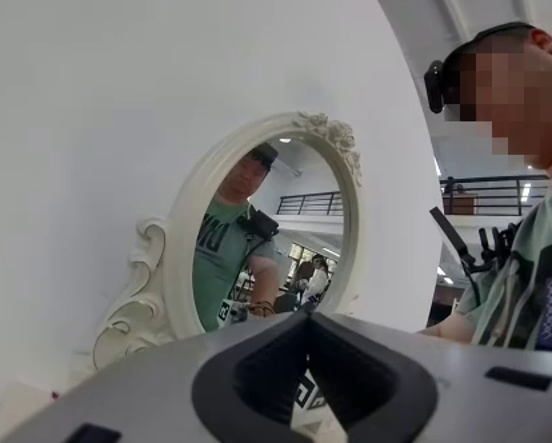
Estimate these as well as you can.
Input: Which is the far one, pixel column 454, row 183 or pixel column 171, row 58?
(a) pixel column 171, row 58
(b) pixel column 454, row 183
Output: b
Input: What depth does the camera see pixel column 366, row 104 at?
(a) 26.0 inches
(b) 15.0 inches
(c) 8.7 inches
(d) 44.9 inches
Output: a
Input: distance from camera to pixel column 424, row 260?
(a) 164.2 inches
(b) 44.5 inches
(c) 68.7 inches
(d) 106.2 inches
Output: b
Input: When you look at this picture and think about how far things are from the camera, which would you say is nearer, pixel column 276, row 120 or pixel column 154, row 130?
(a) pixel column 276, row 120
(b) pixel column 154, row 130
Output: b
